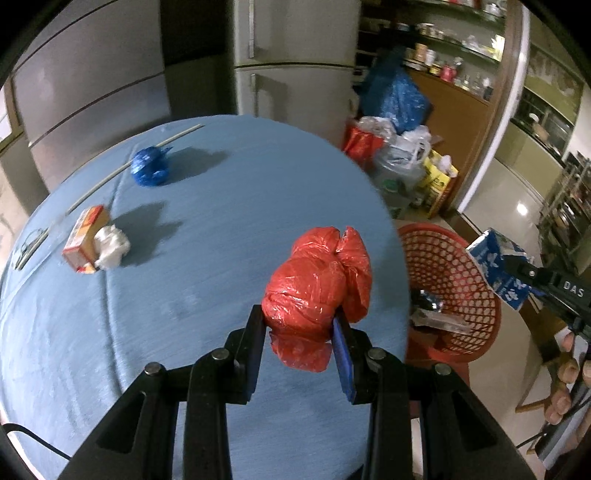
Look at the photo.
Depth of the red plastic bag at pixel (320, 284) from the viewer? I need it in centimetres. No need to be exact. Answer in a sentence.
In camera coordinates, the red plastic bag at pixel (320, 284) has a depth of 11 centimetres.
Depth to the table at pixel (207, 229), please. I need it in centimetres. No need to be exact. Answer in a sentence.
The range from the camera to the table at pixel (207, 229) is 26 centimetres.
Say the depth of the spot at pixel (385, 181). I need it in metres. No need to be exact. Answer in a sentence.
The camera sees the spot at pixel (385, 181) at a depth of 0.93 metres.
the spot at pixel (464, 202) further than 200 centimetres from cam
nope
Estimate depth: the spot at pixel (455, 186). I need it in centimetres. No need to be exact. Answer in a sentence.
Relative to the camera, the spot at pixel (455, 186) sits at a depth of 105 centimetres.
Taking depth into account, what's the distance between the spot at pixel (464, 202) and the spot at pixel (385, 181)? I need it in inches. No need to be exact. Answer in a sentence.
The distance from the spot at pixel (464, 202) to the spot at pixel (385, 181) is 31 inches.
